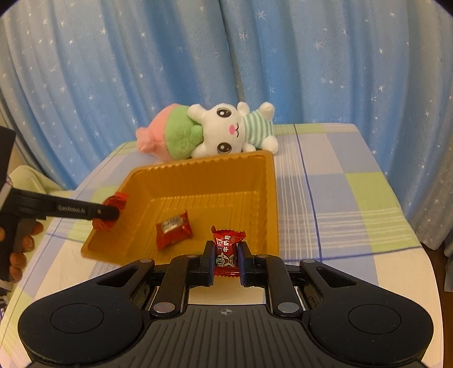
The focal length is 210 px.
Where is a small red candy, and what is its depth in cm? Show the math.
Position in the image: (228, 240)
Edge pixels: (221, 276), (229, 229)
Span in the image = sqrt((229 - 221)**2 + (276 - 229)**2) = 48 px
Physical span ~ 3.2 cm
Depth = focal length * physical span / span in the image = 210 * 3.2 / 48 = 14.0 cm
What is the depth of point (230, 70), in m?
0.521
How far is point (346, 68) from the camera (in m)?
0.421
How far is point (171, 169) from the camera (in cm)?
37.7
